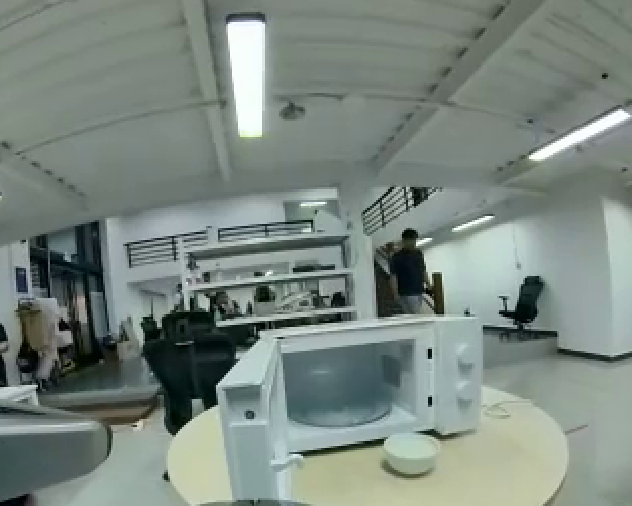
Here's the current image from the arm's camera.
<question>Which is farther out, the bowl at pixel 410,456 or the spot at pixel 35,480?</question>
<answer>bowl at pixel 410,456</answer>
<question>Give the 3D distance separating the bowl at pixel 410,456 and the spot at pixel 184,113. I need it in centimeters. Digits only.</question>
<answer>294.3</answer>
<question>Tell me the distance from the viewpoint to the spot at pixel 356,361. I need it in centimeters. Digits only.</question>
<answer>84.6</answer>
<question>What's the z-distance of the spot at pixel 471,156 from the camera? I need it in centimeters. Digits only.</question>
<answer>411.1</answer>
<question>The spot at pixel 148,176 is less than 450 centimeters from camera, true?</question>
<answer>Yes.</answer>
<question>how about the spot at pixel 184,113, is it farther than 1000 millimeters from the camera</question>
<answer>Yes.</answer>
